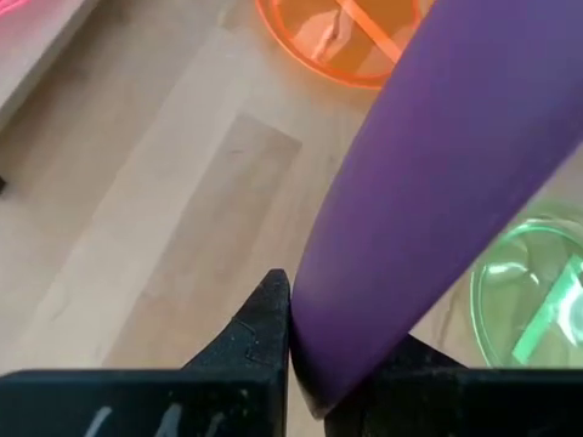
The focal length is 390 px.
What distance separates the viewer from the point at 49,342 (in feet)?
0.654

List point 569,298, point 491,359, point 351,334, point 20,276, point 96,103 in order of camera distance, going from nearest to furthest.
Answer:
point 351,334 < point 20,276 < point 96,103 < point 491,359 < point 569,298

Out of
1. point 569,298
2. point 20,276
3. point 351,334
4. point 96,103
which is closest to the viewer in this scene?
point 351,334

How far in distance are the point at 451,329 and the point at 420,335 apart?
0.023 m

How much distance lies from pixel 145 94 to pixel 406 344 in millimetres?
234

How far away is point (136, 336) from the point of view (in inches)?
8.37

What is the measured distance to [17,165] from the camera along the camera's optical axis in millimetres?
214

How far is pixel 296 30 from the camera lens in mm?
286

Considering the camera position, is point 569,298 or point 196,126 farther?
point 569,298

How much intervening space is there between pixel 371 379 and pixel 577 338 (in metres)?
0.315

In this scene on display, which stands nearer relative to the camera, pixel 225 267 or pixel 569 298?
pixel 225 267

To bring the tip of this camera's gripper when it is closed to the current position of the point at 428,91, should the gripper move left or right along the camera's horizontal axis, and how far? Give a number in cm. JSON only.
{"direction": "right", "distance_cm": 1.8}

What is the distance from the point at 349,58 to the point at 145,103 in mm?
151

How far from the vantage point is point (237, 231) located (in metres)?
0.243

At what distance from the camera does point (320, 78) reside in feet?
0.933

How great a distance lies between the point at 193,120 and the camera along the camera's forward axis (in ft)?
0.822

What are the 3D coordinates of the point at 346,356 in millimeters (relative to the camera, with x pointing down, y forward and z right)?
(22, 64, 9)

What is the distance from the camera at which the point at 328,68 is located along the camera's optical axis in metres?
0.286

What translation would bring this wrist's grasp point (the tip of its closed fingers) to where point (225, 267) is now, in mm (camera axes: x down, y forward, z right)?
(10, 126, -41)

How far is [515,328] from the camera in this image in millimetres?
284

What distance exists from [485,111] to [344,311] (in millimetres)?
36

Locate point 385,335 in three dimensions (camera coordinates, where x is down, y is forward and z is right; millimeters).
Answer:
(18, 61, 14)

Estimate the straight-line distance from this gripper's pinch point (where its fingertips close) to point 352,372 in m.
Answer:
0.049

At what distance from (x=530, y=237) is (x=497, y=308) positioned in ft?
0.207

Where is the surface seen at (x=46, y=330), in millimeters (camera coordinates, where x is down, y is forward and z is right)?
(61, 200, -132)

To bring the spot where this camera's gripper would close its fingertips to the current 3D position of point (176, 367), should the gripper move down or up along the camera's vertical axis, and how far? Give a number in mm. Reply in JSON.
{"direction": "down", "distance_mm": 64}
